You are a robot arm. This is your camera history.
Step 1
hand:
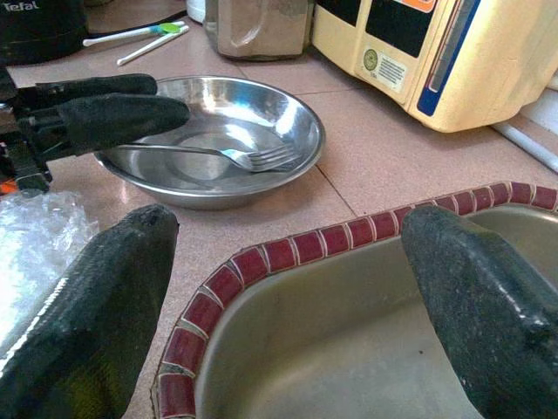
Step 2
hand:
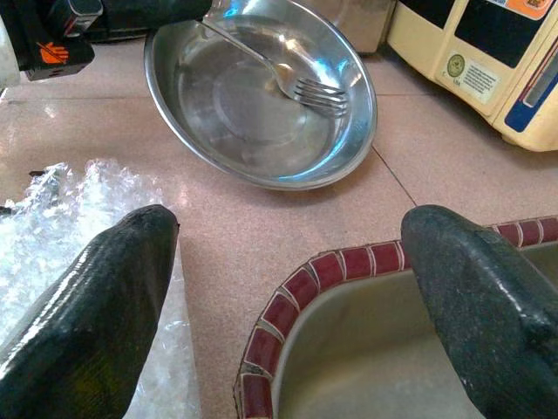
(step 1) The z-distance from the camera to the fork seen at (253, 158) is 263 millimetres.
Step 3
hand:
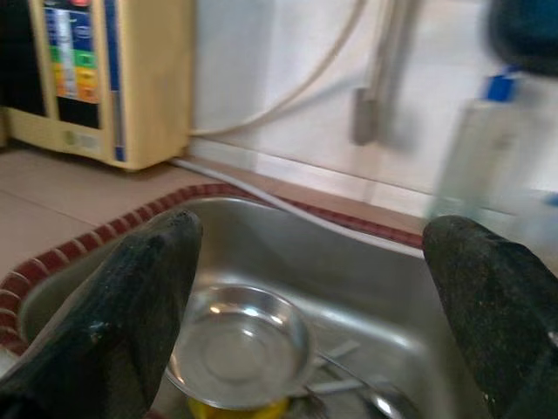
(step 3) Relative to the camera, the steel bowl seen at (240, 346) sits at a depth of 382 millimetres.
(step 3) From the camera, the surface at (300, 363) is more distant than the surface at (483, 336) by 276 millimetres.
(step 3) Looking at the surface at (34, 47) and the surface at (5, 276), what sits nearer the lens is the surface at (5, 276).
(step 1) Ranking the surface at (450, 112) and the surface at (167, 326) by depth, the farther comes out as the surface at (450, 112).
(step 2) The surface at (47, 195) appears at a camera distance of 165 millimetres.
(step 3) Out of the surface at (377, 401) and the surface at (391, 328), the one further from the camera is the surface at (391, 328).
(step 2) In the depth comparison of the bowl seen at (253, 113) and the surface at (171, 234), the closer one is the surface at (171, 234).
